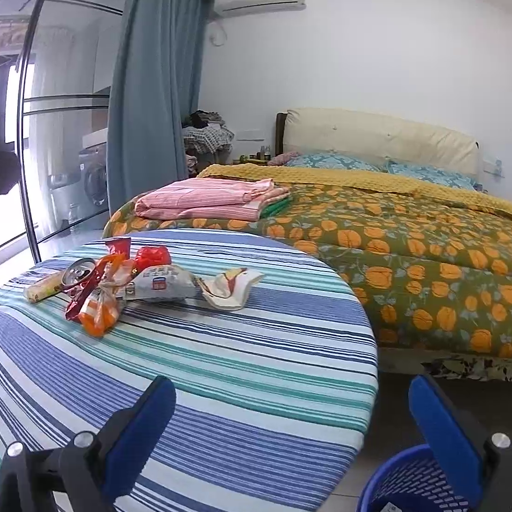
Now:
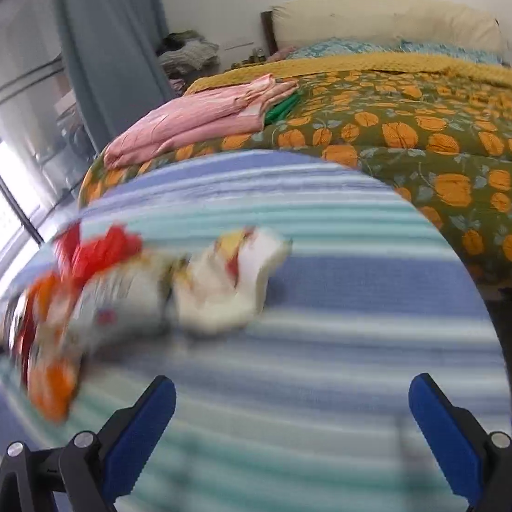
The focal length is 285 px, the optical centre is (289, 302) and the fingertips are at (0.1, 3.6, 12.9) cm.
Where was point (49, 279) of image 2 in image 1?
[120, 256]
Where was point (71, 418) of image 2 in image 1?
[105, 340]
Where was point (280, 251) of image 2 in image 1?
[259, 278]
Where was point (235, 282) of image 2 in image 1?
[232, 290]
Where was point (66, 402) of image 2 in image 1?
[106, 327]
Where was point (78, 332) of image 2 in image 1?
[134, 289]
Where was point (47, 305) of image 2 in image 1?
[116, 269]
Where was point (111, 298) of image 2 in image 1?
[165, 276]
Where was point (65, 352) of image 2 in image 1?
[118, 298]
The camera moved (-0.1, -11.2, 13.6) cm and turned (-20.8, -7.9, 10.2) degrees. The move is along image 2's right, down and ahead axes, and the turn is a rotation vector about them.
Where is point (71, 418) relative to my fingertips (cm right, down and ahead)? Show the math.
Match in image 1: (105, 340)
Lens distortion: too large to triangulate
Depth by eye ~ 15.0 cm
Right of the camera ~ -15.9 cm
Down from the camera ~ 8.5 cm
From the fingertips = (right, down, depth) - fingertips = (-15.9, 8.5, 15.0) - (0.1, 3.6, 12.9) = (-16.0, 4.9, 2.1) cm
Between the fingers? no
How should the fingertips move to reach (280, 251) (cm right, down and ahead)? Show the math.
Match in image 1: (259, 278)
Lens distortion: small
With the camera's turn undone = (259, 278) rotated by (20.8, 7.9, -10.2) degrees = (284, 169)
Parallax in y = 169 - 251 = -82 px
Pixels from centre = 169 - 302 = -133 px
Depth = (focal length * move down - pixels from centre * move ahead) / parallax = (285 * (-11.2) - (-133) * 13.6) / (-82) = (-3192 - (-1808.8)) / (-82) = -1383.2 / (-82) = 16.9 cm
Right of the camera = (x - centre x) * depth / focal length = (280 - 289) * 16.9 / 285 = -0.5 cm
Down from the camera = (y - centre y) * depth / focal length = (251 - 302) * 16.9 / 285 = -3.0 cm
From the fingertips = (right, down, depth) - fingertips = (-0.5, -3.0, 16.9) - (0.1, 3.6, 12.9) = (-0.6, -6.6, 4.0) cm
Between the fingers? no
